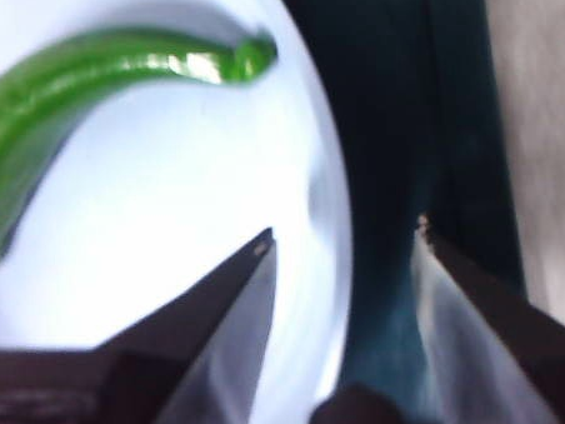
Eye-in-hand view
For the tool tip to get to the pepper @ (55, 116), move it 84 mm left, 18 mm up and 49 mm forward.
